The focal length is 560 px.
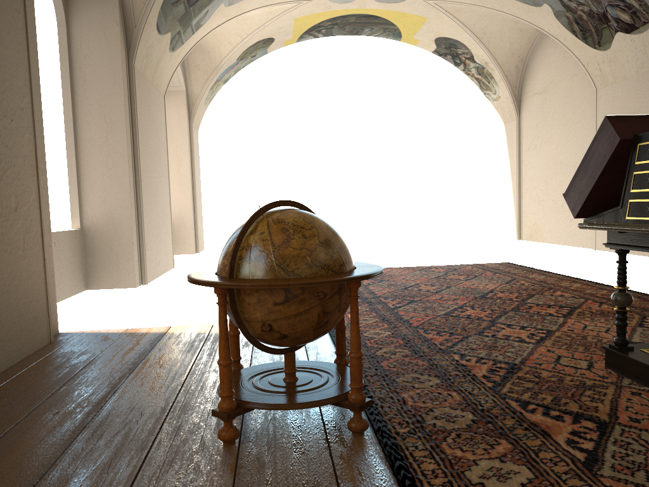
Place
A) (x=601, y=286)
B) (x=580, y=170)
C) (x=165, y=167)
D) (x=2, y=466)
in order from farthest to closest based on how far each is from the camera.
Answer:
(x=165, y=167)
(x=601, y=286)
(x=580, y=170)
(x=2, y=466)

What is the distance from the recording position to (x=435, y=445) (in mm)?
3171

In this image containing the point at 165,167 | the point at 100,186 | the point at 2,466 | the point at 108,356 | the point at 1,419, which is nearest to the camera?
the point at 2,466

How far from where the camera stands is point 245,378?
385 cm

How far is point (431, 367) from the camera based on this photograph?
467 centimetres

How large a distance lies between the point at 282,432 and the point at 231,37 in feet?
51.6

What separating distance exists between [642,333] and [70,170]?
9.29m

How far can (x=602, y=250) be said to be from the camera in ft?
48.2

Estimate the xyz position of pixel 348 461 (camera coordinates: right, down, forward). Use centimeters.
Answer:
(13, 113, 307)

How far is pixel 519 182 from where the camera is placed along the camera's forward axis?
64.1 feet

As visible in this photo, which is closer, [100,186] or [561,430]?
[561,430]

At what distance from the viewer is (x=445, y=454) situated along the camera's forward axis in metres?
3.06

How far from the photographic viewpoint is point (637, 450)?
3.02 m

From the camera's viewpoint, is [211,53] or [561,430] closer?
[561,430]

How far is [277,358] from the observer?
17.1ft

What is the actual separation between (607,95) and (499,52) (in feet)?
16.4

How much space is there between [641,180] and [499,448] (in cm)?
209

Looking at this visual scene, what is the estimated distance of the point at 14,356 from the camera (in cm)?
536

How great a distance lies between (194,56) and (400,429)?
53.4ft

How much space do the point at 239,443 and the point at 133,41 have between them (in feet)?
30.4

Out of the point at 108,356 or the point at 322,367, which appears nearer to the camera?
the point at 322,367

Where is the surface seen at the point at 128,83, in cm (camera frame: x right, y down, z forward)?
(-366, -320, 1048)

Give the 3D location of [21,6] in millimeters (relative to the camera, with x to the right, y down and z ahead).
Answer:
(-3146, -2577, 5841)
